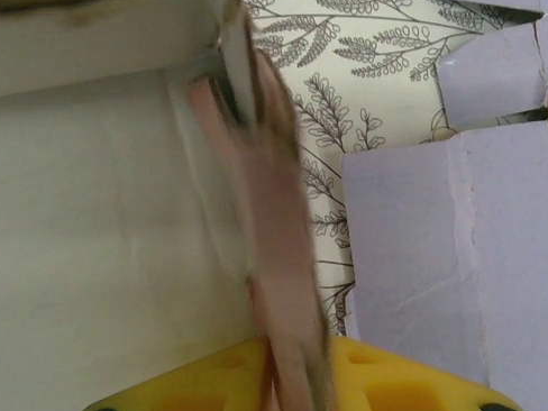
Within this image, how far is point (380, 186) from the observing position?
117 mm

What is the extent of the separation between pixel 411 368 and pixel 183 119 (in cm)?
8.3

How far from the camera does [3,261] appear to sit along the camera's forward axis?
0.386 feet

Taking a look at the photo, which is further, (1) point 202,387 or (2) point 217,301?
(2) point 217,301

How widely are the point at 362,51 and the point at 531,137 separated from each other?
53 millimetres

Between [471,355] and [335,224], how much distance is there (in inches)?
2.01

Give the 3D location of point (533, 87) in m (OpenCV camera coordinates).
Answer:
(0.073, -0.033, 0.118)

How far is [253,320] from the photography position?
125 mm

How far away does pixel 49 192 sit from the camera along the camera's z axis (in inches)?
4.68

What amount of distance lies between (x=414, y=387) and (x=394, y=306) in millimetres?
52

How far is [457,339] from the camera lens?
11.7 centimetres

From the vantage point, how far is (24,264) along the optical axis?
0.118 m

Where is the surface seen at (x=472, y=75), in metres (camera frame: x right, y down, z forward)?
(0.058, -0.038, 0.124)

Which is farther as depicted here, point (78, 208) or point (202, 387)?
point (78, 208)

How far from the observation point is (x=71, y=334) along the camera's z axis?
120mm

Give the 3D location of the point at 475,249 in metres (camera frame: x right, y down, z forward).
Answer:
(0.054, 0.012, 0.114)

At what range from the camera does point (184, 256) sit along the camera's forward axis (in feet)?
0.403

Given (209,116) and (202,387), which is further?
(209,116)

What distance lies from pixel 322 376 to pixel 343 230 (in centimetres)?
6.1

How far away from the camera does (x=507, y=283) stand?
0.116m
